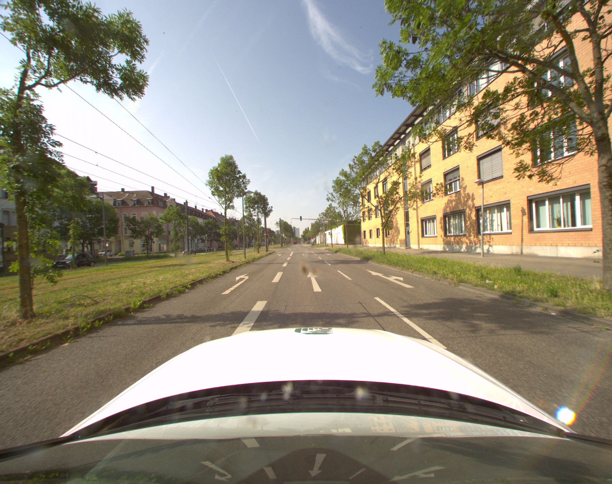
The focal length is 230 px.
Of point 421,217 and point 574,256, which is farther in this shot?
point 421,217

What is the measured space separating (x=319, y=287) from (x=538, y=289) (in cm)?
551

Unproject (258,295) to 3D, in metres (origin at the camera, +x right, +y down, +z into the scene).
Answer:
(-1.45, 1.52, 6.44)

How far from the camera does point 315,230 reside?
7384 cm

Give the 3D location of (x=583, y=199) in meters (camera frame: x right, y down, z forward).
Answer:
(12.99, -1.92, 10.88)

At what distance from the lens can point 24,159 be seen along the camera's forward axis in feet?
14.1

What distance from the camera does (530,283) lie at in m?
6.00

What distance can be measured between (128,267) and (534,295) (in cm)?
2137

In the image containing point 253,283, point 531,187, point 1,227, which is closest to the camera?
point 253,283

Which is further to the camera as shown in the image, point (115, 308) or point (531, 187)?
point (531, 187)

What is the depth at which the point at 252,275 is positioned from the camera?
34.7 feet

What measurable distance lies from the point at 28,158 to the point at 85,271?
1475 cm

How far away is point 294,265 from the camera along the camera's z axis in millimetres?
14985

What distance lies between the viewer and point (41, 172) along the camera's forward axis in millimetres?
4673

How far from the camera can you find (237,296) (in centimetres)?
649

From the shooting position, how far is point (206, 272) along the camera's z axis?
1068cm

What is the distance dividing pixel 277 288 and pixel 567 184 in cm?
1449

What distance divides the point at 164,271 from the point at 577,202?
2066 cm

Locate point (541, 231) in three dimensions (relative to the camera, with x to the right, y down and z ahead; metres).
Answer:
(12.39, -0.51, 12.27)

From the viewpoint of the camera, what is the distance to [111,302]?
18.1 feet

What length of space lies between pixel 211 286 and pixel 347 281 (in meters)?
4.94

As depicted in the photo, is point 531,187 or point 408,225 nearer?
point 531,187

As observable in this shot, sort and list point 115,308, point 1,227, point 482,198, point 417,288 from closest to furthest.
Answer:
point 115,308 → point 417,288 → point 482,198 → point 1,227
